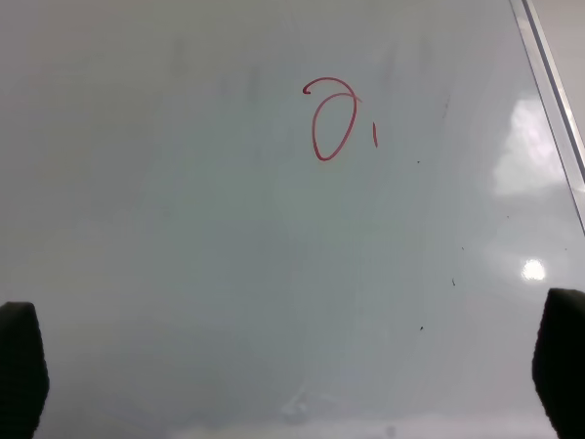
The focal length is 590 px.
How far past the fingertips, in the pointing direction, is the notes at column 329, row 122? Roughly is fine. 14 inches
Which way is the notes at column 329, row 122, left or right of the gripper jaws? Right
